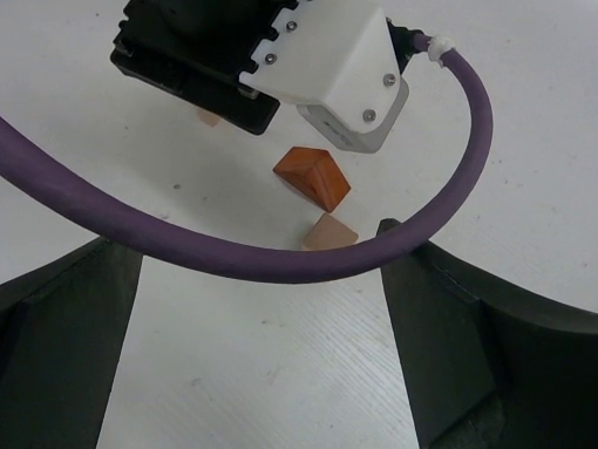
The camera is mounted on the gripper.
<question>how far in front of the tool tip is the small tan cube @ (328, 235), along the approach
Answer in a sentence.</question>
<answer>The approach depth from the fingertips to the small tan cube @ (328, 235) is about 3.7 inches.</answer>
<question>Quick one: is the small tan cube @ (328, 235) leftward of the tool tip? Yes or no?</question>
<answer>no</answer>
